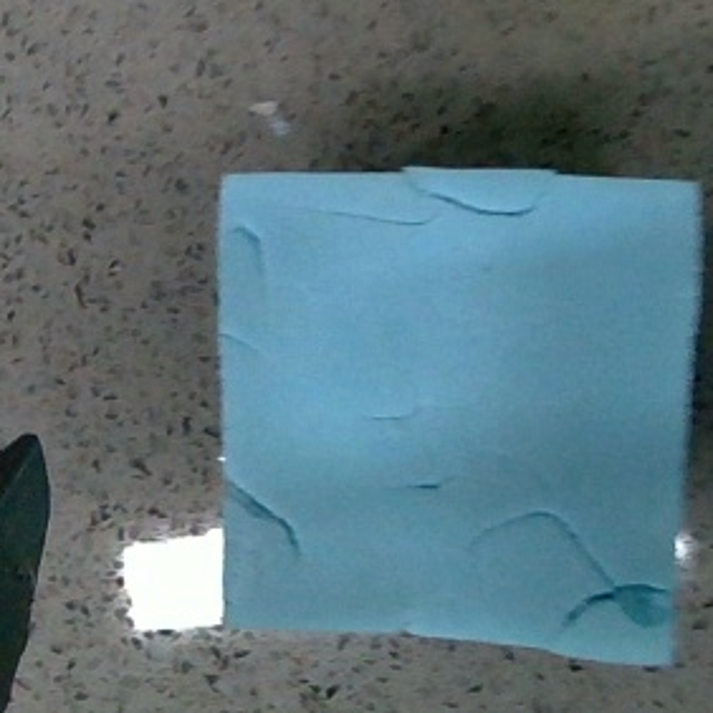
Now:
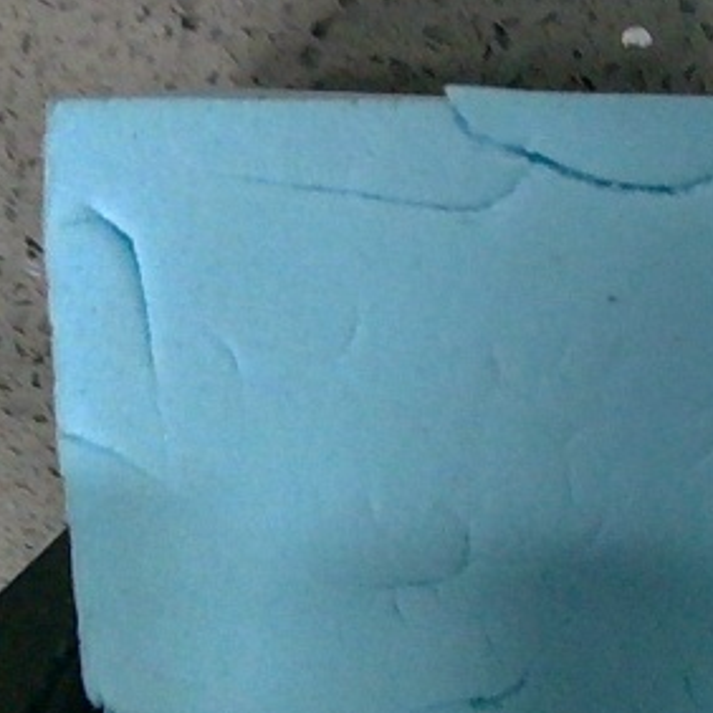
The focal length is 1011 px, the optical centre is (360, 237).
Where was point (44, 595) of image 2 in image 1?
on the gripper
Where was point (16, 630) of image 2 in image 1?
on the gripper
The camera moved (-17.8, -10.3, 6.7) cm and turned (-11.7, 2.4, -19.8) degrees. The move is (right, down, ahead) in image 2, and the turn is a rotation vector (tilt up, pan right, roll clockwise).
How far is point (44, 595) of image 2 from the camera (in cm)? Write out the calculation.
Match in image 1: it moves with the camera, so can't triangulate
Depth by eye ≈ 7.4 cm
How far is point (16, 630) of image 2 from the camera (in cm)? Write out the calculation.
Match in image 1: it moves with the camera, so can't triangulate
Depth by eye ≈ 7.1 cm
